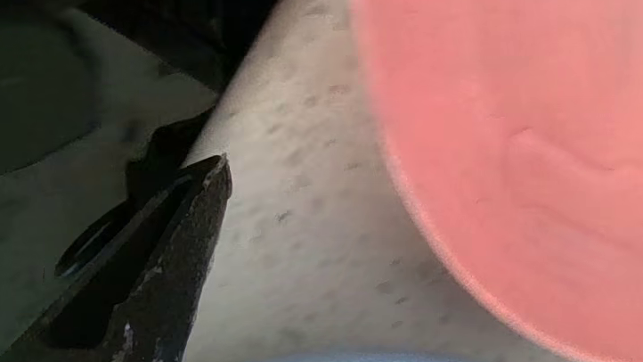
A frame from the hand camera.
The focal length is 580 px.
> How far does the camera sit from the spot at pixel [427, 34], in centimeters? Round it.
13 cm
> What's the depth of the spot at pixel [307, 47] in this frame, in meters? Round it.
0.13 m
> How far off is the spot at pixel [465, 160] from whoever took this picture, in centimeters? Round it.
14 cm
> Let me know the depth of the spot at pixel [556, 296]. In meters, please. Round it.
0.14 m
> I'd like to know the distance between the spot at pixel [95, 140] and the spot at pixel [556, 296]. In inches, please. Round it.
4 in
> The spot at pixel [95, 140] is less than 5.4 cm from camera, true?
No
